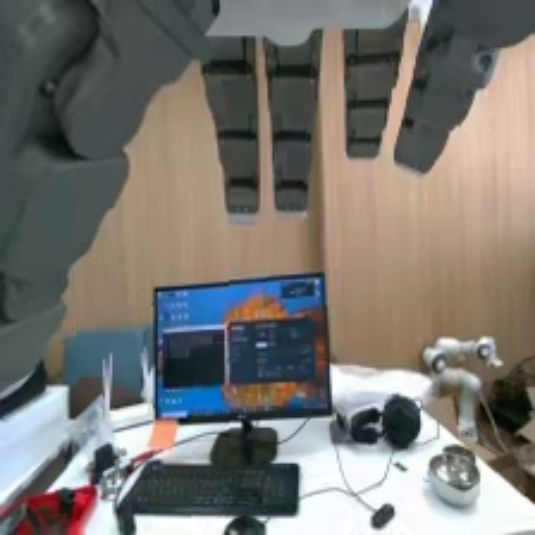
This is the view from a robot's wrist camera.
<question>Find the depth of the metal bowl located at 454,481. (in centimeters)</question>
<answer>73.6 cm</answer>
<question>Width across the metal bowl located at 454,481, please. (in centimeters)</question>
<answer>10.4 cm</answer>
